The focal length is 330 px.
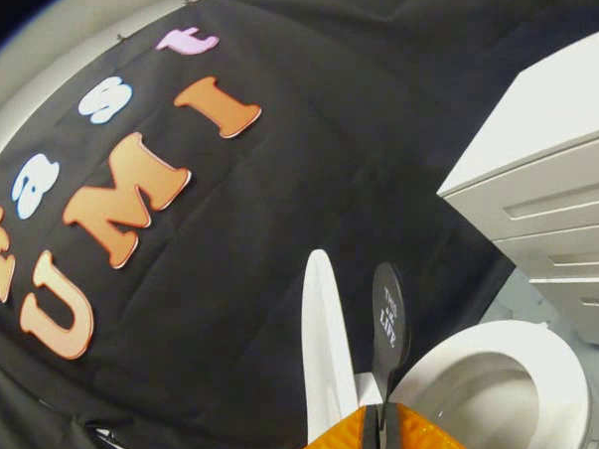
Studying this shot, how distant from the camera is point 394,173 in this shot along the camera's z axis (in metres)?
1.115

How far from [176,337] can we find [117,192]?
54.9 cm

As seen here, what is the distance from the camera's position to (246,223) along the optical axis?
39.44 inches

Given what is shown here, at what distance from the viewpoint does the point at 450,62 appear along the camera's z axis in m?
1.082

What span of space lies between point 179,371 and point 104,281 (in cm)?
39.5

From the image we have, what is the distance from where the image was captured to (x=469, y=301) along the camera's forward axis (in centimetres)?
110.3

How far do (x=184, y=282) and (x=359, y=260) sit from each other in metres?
0.563

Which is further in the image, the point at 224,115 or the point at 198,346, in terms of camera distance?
the point at 224,115

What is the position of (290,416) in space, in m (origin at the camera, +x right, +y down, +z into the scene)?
(-0.070, 0.738, 0.936)

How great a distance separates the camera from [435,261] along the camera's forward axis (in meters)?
1.095

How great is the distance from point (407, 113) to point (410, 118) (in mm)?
26

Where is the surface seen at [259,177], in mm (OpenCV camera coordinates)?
(-131, -175, 1037)

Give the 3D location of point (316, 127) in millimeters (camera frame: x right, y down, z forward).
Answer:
(43, -393, 1111)

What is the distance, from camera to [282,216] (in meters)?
1.028

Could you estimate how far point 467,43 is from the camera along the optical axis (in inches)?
42.06

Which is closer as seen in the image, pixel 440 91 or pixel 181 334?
pixel 181 334

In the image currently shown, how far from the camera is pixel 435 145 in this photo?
3.749ft

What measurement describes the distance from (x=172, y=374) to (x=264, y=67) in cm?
124.8

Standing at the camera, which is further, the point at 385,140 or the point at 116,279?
the point at 385,140

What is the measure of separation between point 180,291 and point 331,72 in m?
1.020

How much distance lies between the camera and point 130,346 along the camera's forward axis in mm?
868
